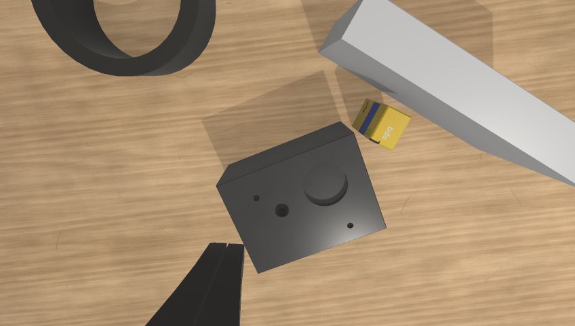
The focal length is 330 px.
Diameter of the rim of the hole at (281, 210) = 0.01 m
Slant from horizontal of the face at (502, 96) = 0 degrees
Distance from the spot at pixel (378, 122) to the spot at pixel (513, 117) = 0.07 m
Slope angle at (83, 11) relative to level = 90 degrees
